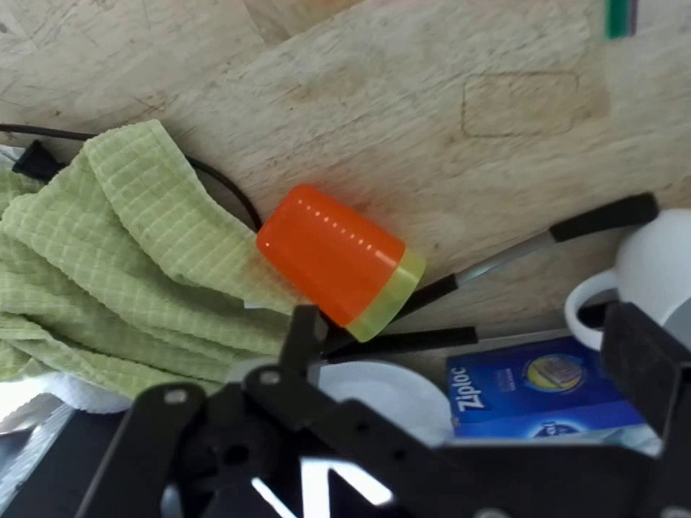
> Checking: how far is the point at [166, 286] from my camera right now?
The depth is 39.1 centimeters.
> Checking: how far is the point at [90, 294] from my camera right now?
The depth is 37.1 centimeters.
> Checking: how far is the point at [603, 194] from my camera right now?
The depth is 36.5 centimeters.
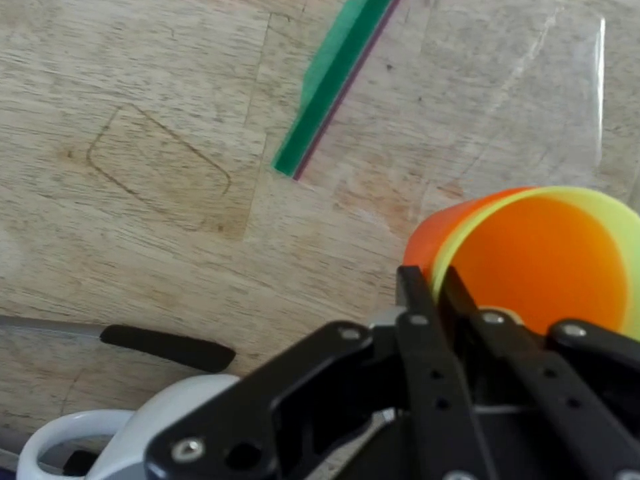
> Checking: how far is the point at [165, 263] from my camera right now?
The depth is 28.5 centimeters.
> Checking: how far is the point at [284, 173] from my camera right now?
The depth is 28.2 centimeters.
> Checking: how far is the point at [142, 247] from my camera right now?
The depth is 28.3 centimeters.
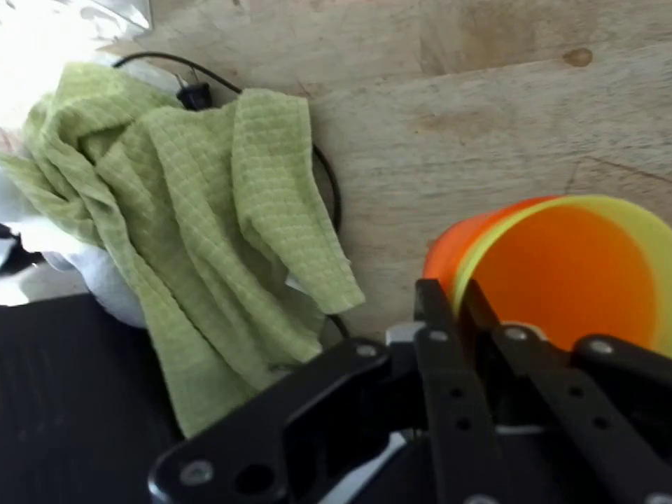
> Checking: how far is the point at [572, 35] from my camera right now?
The depth is 33.8 centimeters.
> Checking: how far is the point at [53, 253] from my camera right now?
The depth is 36.1 centimeters.
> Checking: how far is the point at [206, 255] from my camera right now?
The depth is 37.4 centimeters.
